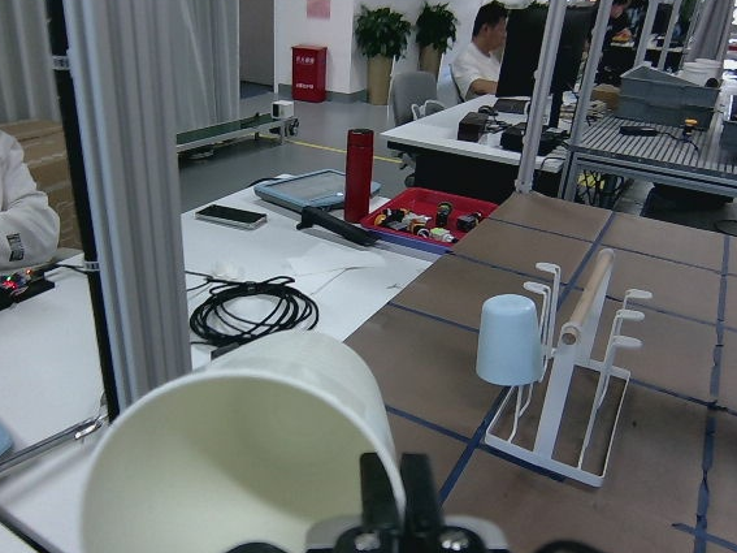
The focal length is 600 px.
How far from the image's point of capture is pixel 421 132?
2.343 metres

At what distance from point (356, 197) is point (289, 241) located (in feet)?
0.683

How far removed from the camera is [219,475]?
0.641 ft

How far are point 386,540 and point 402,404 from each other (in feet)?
2.142

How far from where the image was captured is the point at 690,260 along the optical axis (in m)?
1.216

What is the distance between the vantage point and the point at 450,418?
74.0 centimetres

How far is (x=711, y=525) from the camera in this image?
616mm

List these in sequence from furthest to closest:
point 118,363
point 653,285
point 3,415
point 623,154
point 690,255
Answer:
point 623,154 → point 690,255 → point 653,285 → point 3,415 → point 118,363

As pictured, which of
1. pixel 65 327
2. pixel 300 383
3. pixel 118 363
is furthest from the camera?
pixel 65 327

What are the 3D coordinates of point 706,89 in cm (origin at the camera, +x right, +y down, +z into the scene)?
(122.1, -67.7, 219.5)

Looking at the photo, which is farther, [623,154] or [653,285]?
[623,154]

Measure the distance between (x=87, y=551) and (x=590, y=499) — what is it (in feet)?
1.973

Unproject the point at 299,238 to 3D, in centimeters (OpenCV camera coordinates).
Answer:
(-15.8, -8.6, 137.9)

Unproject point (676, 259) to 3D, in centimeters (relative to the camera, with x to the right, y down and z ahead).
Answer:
(61.3, -3.4, 121.2)

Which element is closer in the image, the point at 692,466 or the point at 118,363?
the point at 118,363

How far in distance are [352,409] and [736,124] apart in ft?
7.103

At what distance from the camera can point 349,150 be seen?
142.0 cm

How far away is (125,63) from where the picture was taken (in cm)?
40.0

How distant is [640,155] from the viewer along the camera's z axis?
1.916 m

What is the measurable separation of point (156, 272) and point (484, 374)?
385mm

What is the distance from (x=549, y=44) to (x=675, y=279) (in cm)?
58.5

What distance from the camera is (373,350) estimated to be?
2.822ft

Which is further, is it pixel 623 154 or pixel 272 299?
pixel 623 154
